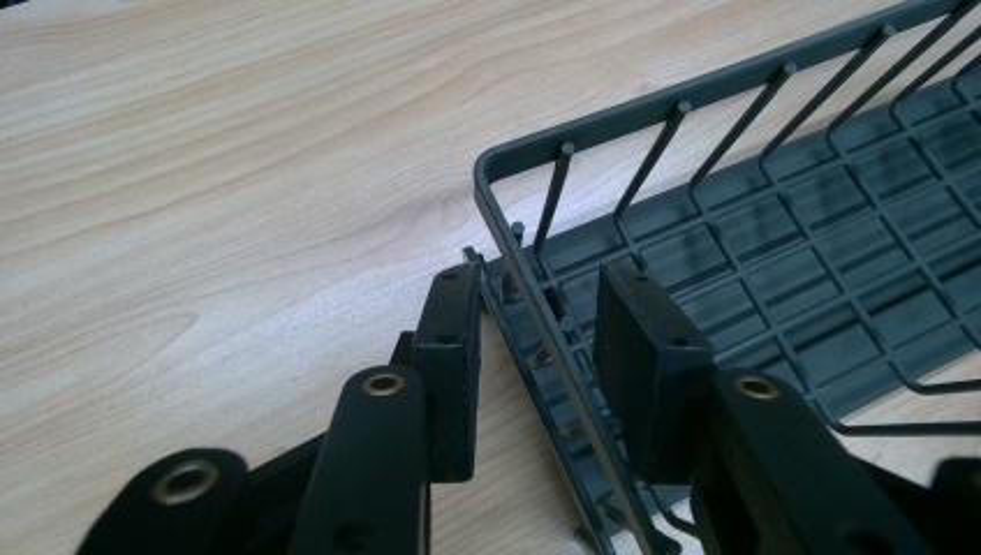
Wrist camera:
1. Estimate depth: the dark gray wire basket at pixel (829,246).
21.3 cm.
